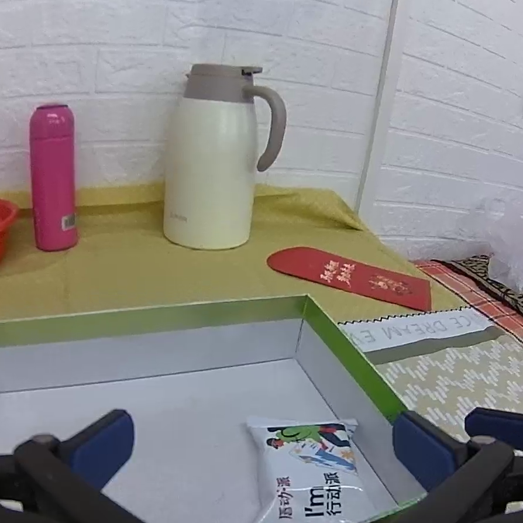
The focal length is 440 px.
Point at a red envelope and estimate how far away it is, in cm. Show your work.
Pixel: (331, 270)
Endpoints: (273, 253), (431, 298)
Size in pixels = √((431 − 273)² + (298 − 253)²) = 164 px
Physical size ≈ 23.0 cm
Distance = focal length × physical size / size in pixels = 440 × 23.0 / 164 = 61.7 cm
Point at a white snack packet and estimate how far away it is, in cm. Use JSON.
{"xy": [308, 478], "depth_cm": 25.5}
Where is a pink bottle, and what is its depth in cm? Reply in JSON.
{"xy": [51, 122], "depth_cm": 46.9}
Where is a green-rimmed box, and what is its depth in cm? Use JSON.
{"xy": [191, 370], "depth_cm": 36.8}
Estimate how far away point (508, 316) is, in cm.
72.6
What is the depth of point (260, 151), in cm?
67.5
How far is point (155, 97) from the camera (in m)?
0.582
